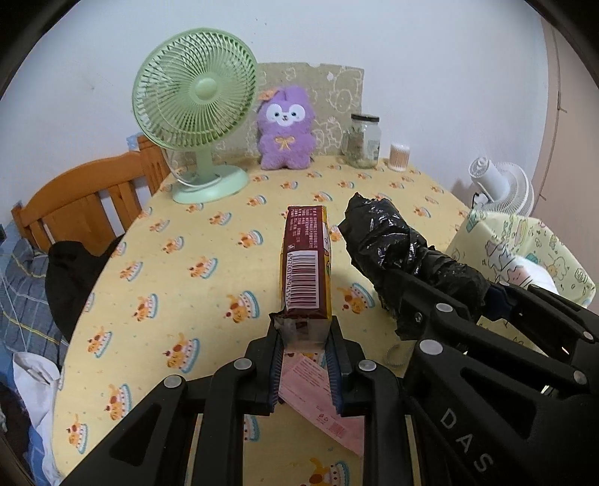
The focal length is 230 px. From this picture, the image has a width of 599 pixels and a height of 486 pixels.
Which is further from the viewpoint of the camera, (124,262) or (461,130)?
(461,130)

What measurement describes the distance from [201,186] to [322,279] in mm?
393

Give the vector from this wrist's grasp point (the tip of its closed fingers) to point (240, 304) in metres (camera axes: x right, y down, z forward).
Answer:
(-0.063, 0.009, 0.096)

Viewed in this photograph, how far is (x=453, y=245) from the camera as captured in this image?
21.2cm

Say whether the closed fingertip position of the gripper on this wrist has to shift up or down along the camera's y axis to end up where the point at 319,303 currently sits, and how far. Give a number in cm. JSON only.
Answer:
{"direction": "up", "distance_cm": 1.8}

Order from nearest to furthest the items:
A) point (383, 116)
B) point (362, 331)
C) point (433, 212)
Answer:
point (362, 331) → point (433, 212) → point (383, 116)

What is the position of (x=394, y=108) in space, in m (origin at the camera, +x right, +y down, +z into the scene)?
(0.277, -0.457, 0.534)

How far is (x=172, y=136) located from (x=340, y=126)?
46.3 centimetres

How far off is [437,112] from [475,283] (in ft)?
2.507

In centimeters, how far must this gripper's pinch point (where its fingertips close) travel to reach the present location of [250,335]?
9.0

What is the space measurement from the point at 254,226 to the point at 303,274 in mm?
253

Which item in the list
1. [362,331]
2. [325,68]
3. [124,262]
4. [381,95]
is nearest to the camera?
[362,331]

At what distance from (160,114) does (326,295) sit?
0.343 metres

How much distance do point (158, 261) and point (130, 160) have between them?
1.501 feet

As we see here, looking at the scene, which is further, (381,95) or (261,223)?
(381,95)

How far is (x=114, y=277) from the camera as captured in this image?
247mm

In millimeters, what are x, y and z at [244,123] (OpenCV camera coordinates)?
(-153, -368, 524)

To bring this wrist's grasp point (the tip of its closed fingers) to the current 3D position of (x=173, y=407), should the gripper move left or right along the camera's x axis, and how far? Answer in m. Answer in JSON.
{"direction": "left", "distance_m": 0.038}

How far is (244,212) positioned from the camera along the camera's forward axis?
366mm

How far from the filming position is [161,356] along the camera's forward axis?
0.175 metres

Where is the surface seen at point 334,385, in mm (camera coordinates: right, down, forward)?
(12, 45, 75)

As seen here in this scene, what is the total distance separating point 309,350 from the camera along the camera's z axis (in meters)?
0.107

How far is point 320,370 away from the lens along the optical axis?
16.7 cm

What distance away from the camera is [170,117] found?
0.246 m

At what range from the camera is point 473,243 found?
180 millimetres

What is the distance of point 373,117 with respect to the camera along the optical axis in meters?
0.458
